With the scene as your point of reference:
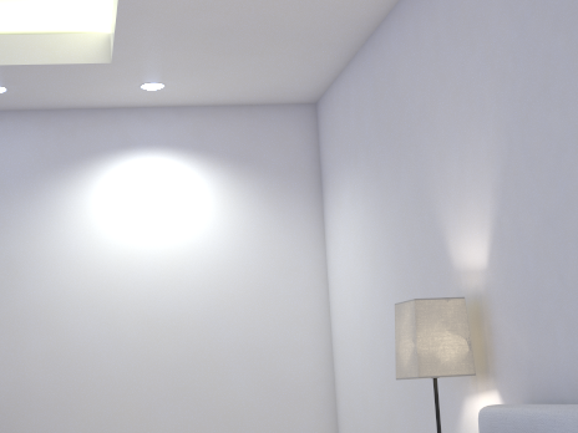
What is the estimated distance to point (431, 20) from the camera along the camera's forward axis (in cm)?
435

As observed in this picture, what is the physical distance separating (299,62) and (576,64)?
249cm

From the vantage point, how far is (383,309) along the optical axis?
5116 mm

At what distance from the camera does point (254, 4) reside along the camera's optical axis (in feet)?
15.3

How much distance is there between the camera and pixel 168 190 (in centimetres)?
608

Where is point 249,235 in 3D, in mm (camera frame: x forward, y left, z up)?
(6132, 220, -108)

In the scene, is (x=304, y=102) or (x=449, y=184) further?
(x=304, y=102)

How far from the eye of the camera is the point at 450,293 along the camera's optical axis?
4224 mm

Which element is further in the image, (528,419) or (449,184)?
(449,184)

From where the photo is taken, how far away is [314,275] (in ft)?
20.2

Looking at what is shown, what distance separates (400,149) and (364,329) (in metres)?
1.07

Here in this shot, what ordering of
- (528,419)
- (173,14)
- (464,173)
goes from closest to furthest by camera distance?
(528,419) < (464,173) < (173,14)

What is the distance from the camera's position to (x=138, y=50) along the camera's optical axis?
5129mm

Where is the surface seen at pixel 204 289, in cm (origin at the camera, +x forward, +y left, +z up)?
(603, 46, -40)

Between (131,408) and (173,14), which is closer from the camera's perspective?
(173,14)

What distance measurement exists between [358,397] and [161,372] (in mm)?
1085

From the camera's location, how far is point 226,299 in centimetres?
605

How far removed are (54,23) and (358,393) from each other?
94.1 inches

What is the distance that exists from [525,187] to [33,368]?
10.5 feet

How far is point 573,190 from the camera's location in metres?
3.20

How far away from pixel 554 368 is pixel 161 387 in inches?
117

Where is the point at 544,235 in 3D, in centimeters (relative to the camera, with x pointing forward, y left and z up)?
(340, -76, -6)

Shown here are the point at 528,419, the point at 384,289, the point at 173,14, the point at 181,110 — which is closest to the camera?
the point at 528,419
